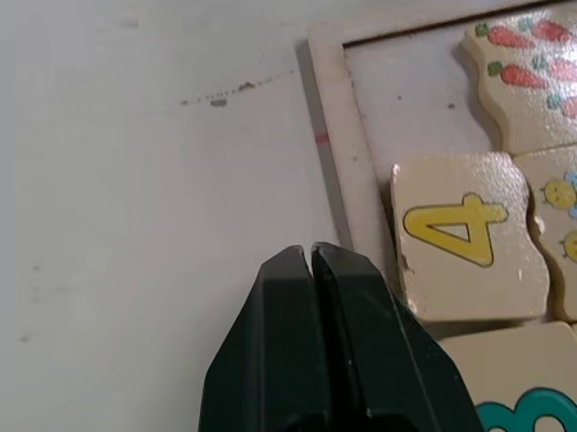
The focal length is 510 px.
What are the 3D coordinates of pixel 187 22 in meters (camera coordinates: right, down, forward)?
(-0.028, -0.054, 0.138)

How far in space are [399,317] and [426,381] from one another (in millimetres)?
11

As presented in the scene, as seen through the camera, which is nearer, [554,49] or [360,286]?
[360,286]

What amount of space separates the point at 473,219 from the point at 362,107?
0.123 feet

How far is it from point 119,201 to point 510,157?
3.55 inches

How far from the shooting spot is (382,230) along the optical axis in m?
0.110

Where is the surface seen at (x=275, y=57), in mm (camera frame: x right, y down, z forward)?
(-4, -42, 131)

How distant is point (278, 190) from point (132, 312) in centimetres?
4.3

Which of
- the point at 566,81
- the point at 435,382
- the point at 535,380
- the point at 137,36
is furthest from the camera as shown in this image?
the point at 137,36

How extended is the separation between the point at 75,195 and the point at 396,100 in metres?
0.082

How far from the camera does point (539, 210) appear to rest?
0.350 ft

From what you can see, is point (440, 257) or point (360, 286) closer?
point (360, 286)

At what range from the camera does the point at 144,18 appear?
13.9cm

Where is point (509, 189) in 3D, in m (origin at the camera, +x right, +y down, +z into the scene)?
(0.047, -0.006, 0.109)

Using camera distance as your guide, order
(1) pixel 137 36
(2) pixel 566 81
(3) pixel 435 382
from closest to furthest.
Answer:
1. (3) pixel 435 382
2. (2) pixel 566 81
3. (1) pixel 137 36

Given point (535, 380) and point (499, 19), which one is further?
point (499, 19)

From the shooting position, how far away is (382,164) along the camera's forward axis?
0.117m

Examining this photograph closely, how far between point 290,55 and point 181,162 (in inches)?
1.57

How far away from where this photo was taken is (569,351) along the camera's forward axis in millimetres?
96

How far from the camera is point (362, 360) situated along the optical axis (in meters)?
0.065

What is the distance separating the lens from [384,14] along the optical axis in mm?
131

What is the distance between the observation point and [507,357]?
0.317 ft

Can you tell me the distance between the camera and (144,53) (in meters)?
0.135
